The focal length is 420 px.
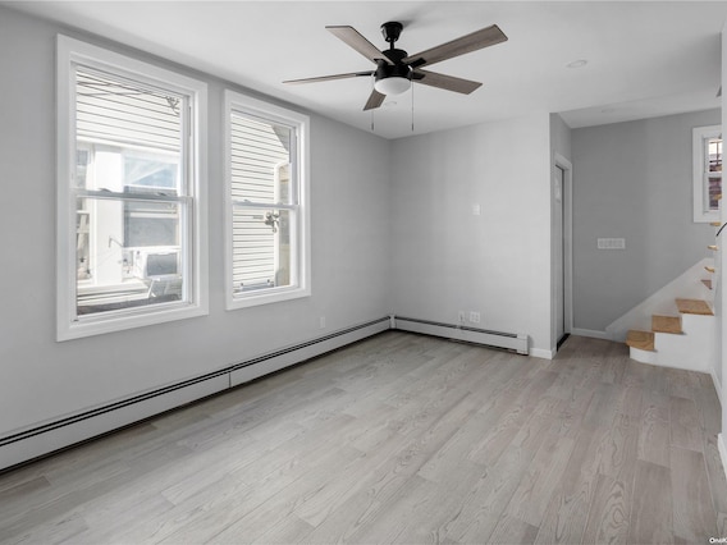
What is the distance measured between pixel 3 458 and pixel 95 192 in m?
1.64

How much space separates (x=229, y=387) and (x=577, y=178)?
4795 mm

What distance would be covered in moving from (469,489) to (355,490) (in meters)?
0.60

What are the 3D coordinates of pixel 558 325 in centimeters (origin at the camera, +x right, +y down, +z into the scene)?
(235, 64, 514)

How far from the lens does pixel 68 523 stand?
1879 mm

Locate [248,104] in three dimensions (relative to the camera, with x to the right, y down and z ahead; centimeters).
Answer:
(-101, -148, 361)

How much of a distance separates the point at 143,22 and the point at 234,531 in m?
2.84

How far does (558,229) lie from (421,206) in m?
1.64

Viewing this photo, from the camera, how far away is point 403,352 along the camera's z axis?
15.4ft

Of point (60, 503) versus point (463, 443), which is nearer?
point (60, 503)

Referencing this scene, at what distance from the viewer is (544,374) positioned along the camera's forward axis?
159 inches

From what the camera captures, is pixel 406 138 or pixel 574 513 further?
pixel 406 138

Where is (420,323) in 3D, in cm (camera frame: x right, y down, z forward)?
(74, 66, 548)

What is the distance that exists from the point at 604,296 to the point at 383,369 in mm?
3075

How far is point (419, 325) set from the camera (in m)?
5.49

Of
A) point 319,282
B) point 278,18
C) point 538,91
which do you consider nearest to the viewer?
point 278,18

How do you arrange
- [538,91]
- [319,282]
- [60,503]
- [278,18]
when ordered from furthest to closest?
[319,282] > [538,91] > [278,18] > [60,503]

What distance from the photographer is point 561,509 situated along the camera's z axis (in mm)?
2060

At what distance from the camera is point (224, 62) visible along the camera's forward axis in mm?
3031

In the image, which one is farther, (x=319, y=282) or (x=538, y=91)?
(x=319, y=282)

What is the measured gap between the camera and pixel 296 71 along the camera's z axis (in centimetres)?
321

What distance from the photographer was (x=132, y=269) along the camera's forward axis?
293 centimetres

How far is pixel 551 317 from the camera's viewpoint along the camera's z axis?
451 cm
